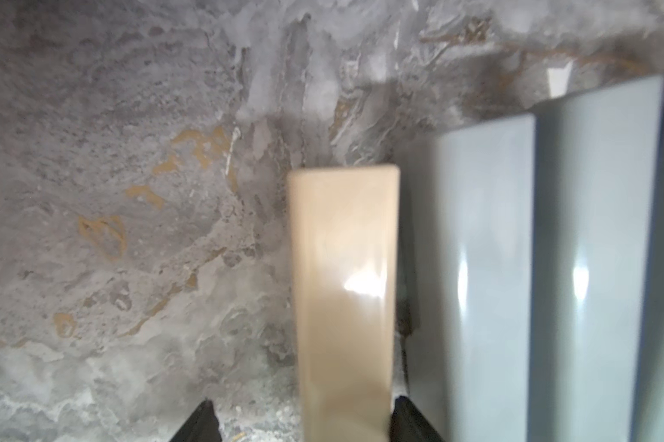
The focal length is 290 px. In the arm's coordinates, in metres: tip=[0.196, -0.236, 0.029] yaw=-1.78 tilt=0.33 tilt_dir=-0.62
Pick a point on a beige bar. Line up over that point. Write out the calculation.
Beige bar: pixel (345, 295)
Going straight down, the gripper lands at: (306, 408)
Offset right in the picture: about 0.007 m
Offset up in the picture: about 0.042 m
Picture right, in the arm's axes = (cos(yaw), sin(yaw)) = (cos(-1.78), sin(-1.78)) = (-0.208, -0.978)
Picture up, in the arm's axes = (-sin(yaw), cos(yaw)) = (0.978, -0.208)
Move = offset right * picture right + offset up * picture up = 0.007 * (-0.208, -0.978) + 0.042 * (0.978, -0.208) = (0.040, -0.016) m
Target = tip + move = (0.196, -0.236) + (0.040, -0.016) = (0.236, -0.252) m
Distance to move = sqrt(0.040^2 + (-0.016)^2) = 0.043 m
Lined up to begin with (within 0.02 m)? 0.043 >= 0.02, so no
